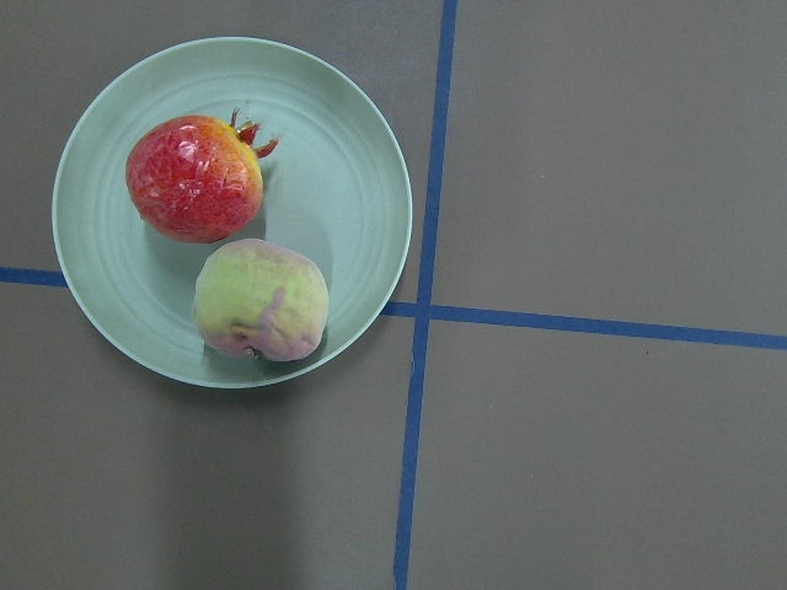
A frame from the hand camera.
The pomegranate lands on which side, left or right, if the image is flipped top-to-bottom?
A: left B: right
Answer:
A: left
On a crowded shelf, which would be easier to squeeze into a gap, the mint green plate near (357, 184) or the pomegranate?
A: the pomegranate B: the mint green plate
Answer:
A: the pomegranate
